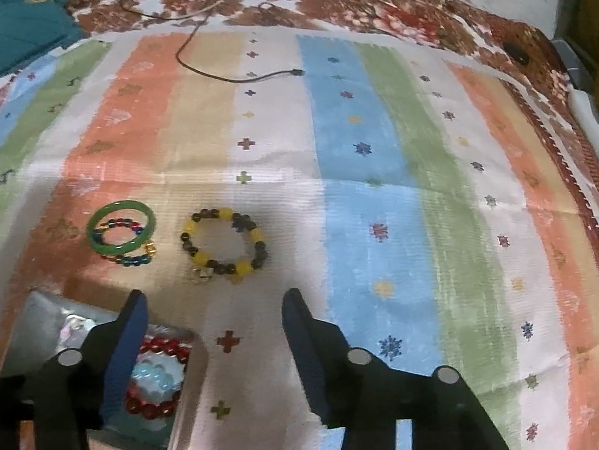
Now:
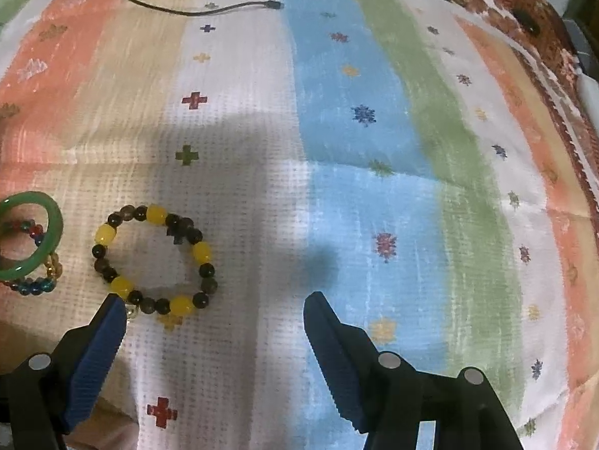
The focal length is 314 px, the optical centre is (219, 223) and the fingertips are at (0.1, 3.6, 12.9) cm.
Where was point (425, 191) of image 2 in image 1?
[409, 196]
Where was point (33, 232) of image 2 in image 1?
[134, 226]
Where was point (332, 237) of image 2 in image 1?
[341, 226]
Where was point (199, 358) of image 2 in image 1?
[256, 301]
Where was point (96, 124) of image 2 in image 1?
[178, 157]
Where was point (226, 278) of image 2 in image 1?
[273, 251]
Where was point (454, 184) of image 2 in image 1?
[433, 190]
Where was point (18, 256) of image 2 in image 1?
[120, 242]
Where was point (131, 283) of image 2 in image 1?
[208, 255]
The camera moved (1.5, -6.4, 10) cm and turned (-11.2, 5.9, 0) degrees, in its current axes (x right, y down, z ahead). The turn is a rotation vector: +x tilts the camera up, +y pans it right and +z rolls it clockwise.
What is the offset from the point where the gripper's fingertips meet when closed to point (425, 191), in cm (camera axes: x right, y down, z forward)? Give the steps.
Match in image 1: (409, 196)
Lens distortion: large, but it mostly cancels out here
Corrected for the turn = (409, 196) rotated by (11.2, -5.9, 0) degrees = (373, 136)
Disparity in y = 136 - 191 = -55 px
Pixels from centre = 136 - 223 = -87 px
Depth = (focal length * move down - pixels from centre * move ahead) / disparity = (314 * (-6.4) - (-87) * 10) / (-55) = (-2009.6 - (-870)) / (-55) = -1139.6 / (-55) = 20.7 cm
Right of the camera: about 16.2 cm
Down from the camera: about -2.5 cm
Offset = (right, down, depth) - fingertips = (16.2, -2.5, 20.7) - (0.1, 3.6, 12.9) = (16.1, -6.1, 7.8) cm
Between the fingers? no
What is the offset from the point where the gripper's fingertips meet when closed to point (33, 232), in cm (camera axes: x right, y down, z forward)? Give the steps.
Match in image 1: (134, 226)
Lens distortion: large, but it mostly cancels out here
Corrected for the turn = (134, 226) rotated by (11.2, -5.9, 0) degrees = (96, 163)
Disparity in y = 163 - 232 = -69 px
Pixels from centre = 163 - 223 = -60 px
Depth = (focal length * move down - pixels from centre * move ahead) / disparity = (314 * (-6.4) - (-60) * 10) / (-69) = (-2009.6 - (-600)) / (-69) = -1409.6 / (-69) = 20.4 cm
Right of the camera: about -13.9 cm
Down from the camera: about 0.7 cm
Offset = (right, down, depth) - fingertips = (-13.9, 0.7, 20.4) - (0.1, 3.6, 12.9) = (-14.0, -2.9, 7.5) cm
Between the fingers? no
